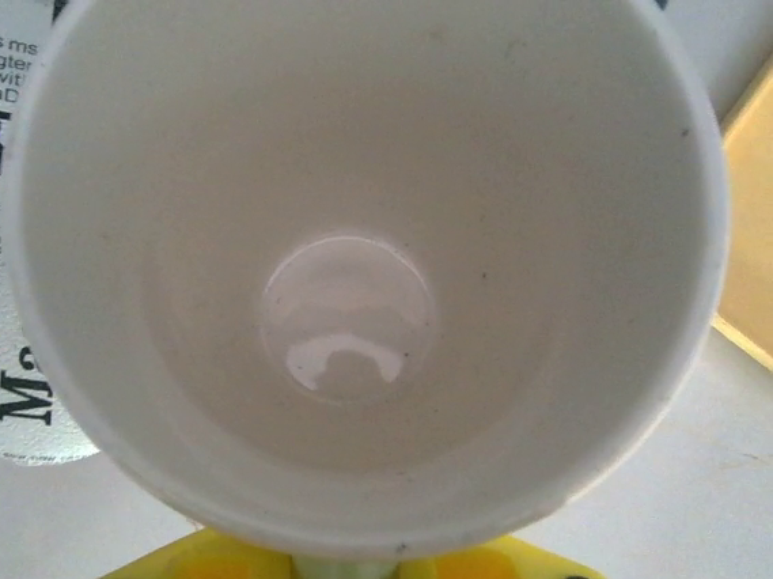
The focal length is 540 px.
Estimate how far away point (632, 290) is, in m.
0.07
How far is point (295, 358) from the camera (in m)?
0.13
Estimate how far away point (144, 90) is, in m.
0.07
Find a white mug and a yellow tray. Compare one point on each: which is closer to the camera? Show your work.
White mug: pixel (367, 265), depth ≈ 13.6 cm
Yellow tray: pixel (743, 318), depth ≈ 17.1 cm
Compare the depths: 13.6 < 17.1
Answer: white mug
